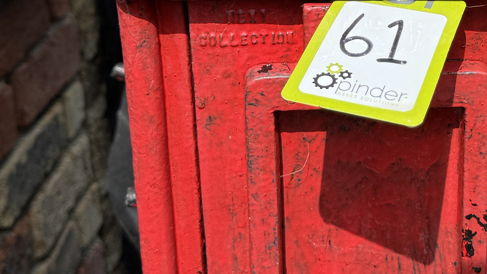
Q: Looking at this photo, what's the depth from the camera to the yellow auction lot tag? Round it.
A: approximately 0.45 m
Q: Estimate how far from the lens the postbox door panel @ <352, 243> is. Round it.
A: approximately 0.53 m
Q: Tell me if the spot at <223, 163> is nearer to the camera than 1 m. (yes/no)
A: yes
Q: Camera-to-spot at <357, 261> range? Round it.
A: approximately 0.53 m
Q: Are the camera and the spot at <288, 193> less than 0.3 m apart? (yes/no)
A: no
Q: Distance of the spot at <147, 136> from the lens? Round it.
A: approximately 0.50 m
